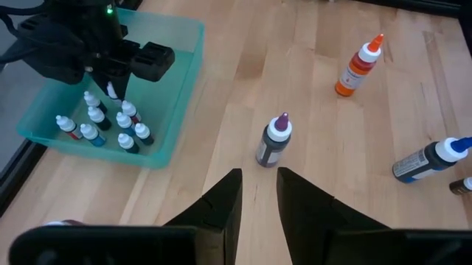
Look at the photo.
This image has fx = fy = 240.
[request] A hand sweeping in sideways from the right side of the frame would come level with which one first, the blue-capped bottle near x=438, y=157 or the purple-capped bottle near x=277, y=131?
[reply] the blue-capped bottle
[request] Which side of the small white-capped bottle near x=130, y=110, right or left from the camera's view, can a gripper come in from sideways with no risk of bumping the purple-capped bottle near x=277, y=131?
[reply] left
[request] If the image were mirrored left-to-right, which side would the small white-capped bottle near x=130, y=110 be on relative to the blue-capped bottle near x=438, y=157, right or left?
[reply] right
